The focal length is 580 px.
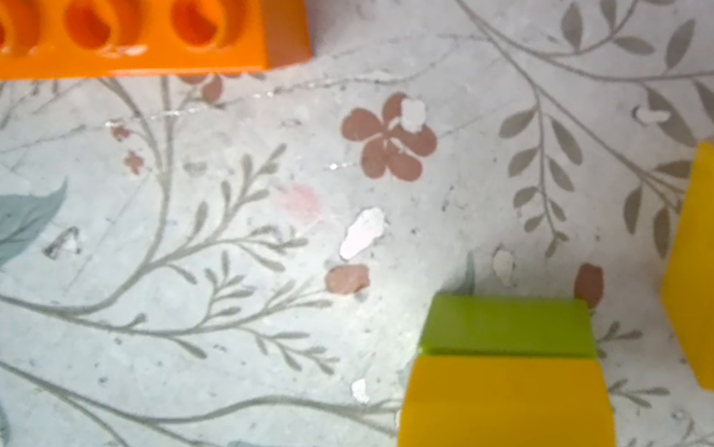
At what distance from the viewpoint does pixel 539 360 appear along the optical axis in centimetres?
8.8

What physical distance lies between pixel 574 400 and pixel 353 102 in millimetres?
64

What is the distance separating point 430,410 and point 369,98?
5.4 cm

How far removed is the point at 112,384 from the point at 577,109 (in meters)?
0.12

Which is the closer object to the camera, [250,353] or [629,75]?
[629,75]

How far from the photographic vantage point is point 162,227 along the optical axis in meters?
0.13

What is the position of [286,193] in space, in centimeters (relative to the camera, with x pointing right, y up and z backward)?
(-1.2, 0.6, -12.1)

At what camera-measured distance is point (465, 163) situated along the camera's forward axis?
10.9cm

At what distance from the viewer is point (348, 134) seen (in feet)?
0.37

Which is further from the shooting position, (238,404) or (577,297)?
(238,404)

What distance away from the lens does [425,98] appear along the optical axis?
107mm

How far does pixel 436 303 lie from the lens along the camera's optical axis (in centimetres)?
11.3

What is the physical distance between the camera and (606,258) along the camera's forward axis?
10.6cm

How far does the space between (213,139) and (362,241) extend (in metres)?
0.03

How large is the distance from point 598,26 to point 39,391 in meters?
0.14

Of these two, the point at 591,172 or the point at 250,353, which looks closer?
the point at 591,172

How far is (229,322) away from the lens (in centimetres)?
13.4

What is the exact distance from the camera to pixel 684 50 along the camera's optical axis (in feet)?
0.30

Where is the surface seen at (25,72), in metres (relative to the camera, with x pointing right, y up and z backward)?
(-0.050, 0.023, -0.106)

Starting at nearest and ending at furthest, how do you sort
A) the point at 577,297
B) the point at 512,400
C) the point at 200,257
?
the point at 512,400
the point at 577,297
the point at 200,257

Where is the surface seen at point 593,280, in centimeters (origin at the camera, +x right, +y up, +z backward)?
(4.7, -1.1, -10.8)

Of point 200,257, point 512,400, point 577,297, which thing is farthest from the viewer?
point 200,257
